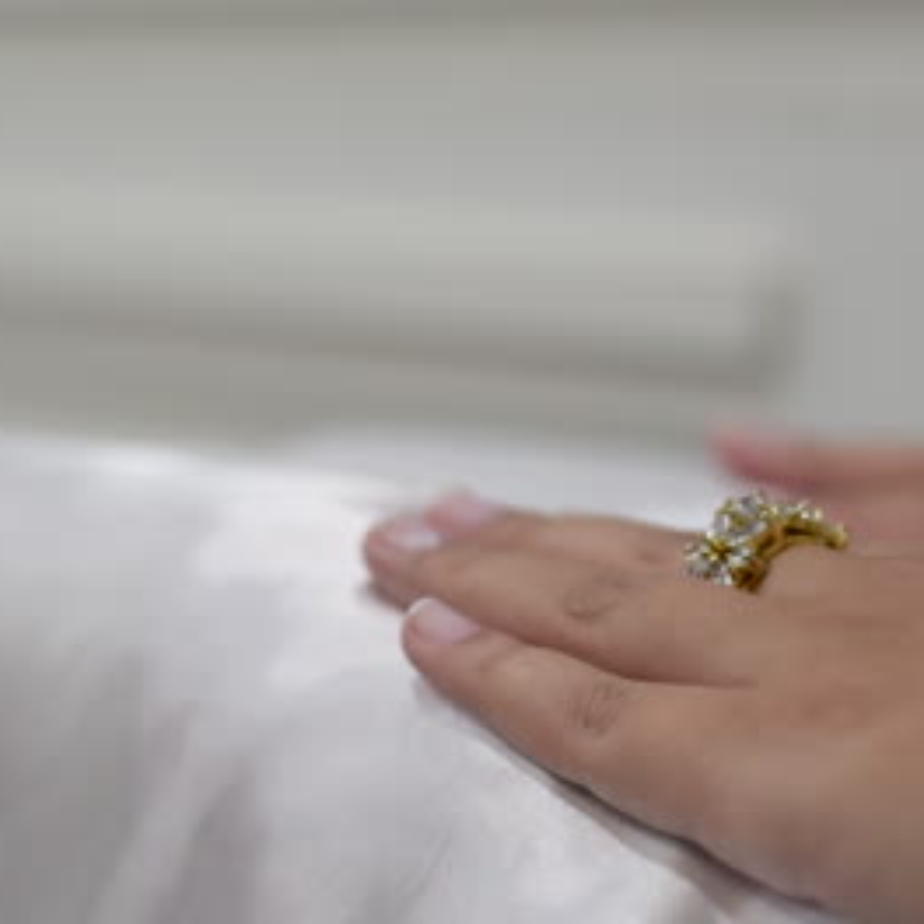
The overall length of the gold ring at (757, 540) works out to 0.9 in.
